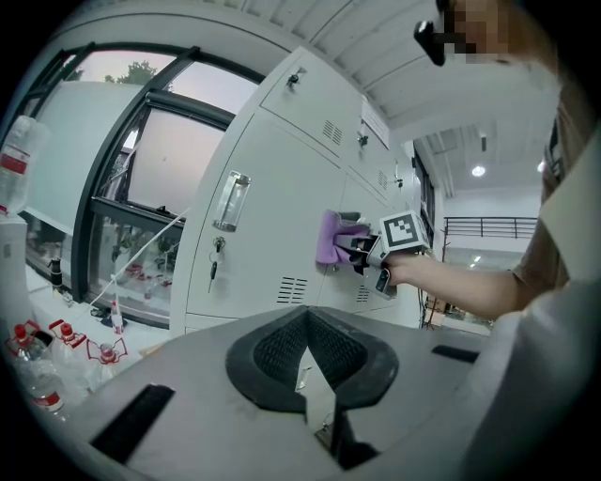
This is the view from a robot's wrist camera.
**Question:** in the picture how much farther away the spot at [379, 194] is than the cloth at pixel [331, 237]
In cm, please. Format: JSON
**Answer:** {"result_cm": 14.6}

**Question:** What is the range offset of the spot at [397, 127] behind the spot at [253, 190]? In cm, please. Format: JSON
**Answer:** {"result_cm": 90.5}

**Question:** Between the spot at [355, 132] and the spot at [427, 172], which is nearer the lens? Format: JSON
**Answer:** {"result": "spot at [355, 132]"}

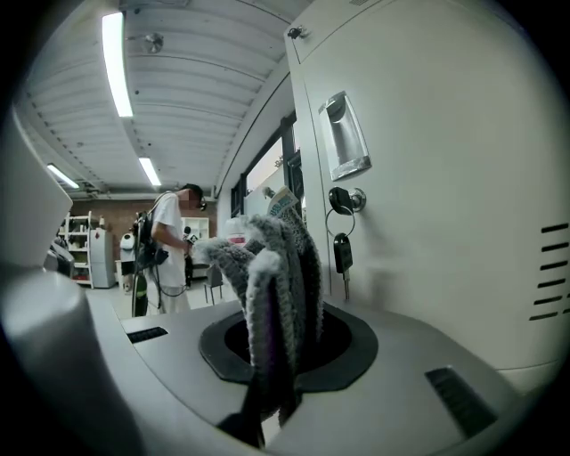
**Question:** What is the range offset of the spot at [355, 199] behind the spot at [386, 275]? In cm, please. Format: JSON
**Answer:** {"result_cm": 2.0}

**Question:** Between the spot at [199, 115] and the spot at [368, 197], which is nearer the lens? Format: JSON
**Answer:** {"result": "spot at [368, 197]"}

